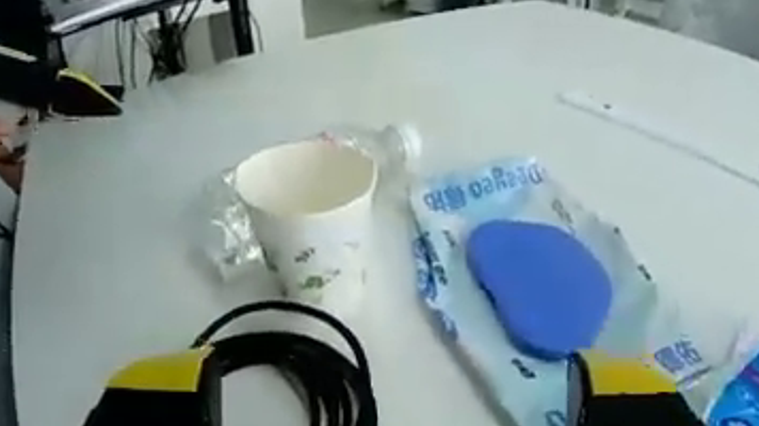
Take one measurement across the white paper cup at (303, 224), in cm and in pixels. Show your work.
Real size ≈ 5.5 cm
Opposite edges: (252, 220), (369, 231)
Size in pixels = √((369 − 252)² + (231 − 220)²) = 118 px
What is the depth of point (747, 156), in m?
0.365
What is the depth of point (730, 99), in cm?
50.6
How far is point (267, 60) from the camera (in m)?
0.671
